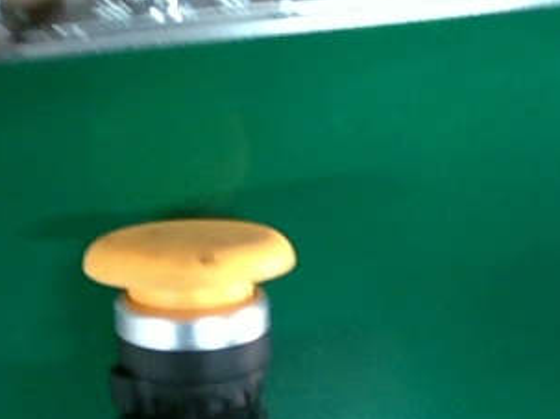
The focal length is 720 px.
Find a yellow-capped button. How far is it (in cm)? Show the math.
Location: (189, 266)
Edge pixels: (84, 266), (292, 266)
Size in pixels = 292 − 84 = 208 px
Actual size ≈ 3.9 cm
Depth = focal length × actual size / size in pixels = 720 × 3.9 / 208 = 13.5 cm
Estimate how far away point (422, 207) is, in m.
0.165
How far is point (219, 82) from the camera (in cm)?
14.4
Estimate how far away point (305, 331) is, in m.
0.175
